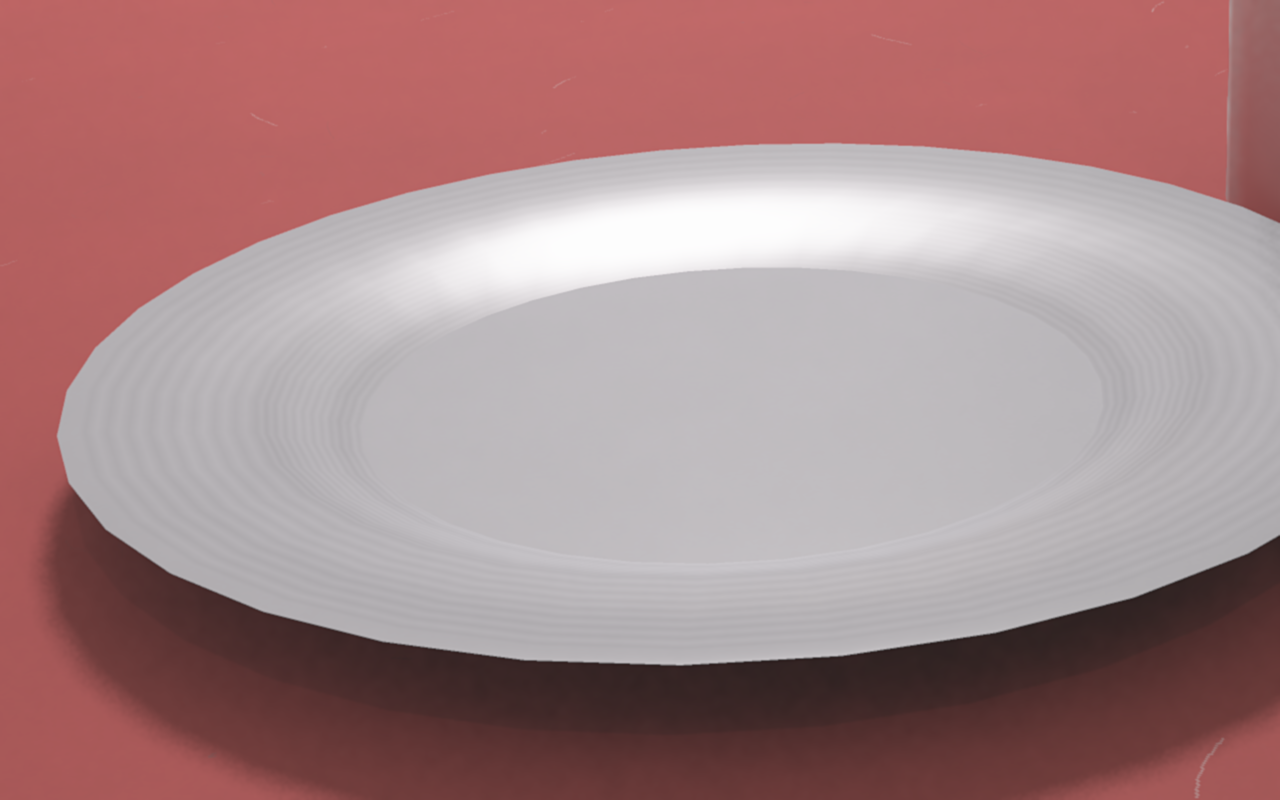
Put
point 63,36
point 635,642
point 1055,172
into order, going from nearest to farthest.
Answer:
point 635,642
point 1055,172
point 63,36

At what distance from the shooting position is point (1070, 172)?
1.222 feet

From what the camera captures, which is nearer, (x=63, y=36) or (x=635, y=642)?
(x=635, y=642)

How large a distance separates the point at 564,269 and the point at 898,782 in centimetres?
16.4

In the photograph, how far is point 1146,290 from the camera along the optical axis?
328mm

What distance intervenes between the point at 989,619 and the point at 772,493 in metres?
0.061

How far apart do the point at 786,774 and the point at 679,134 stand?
0.261m

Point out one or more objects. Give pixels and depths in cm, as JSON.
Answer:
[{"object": "plate", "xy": [704, 405], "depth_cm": 31.1}]

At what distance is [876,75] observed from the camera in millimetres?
502

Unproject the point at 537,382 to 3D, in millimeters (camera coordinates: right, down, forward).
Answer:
(-16, -3, 324)

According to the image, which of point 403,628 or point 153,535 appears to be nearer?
point 403,628

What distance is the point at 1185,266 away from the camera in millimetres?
331

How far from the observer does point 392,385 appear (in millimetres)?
326

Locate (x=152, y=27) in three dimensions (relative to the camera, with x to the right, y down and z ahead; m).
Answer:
(-0.147, -0.112, 0.612)

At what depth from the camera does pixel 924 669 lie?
0.799ft

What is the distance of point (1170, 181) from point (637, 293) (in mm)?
122

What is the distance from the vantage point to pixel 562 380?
1.062 ft

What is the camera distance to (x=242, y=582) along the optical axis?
0.245m
